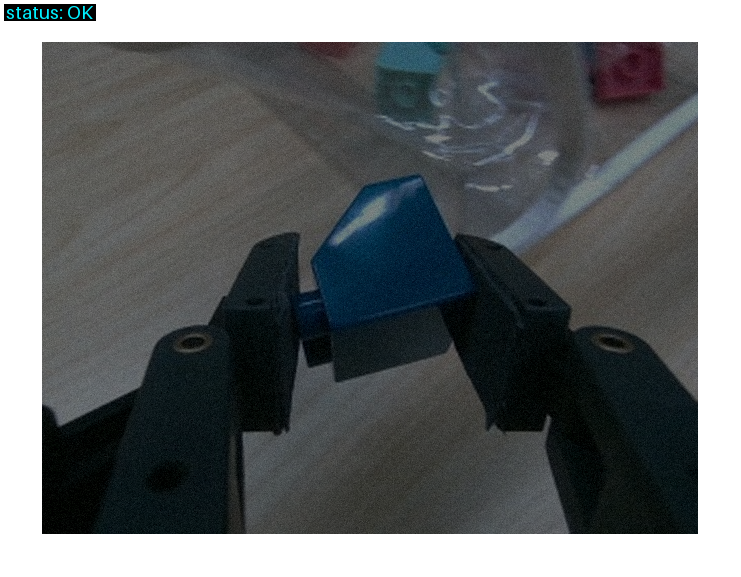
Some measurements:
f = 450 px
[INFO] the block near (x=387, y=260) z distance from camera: 10.0 cm
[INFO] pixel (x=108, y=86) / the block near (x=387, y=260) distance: 25.9 cm
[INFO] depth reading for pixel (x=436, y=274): 9.9 cm
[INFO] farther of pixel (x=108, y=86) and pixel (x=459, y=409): pixel (x=108, y=86)
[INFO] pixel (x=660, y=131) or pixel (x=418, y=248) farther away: pixel (x=660, y=131)
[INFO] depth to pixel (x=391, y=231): 10.4 cm
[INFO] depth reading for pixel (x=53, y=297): 17.9 cm
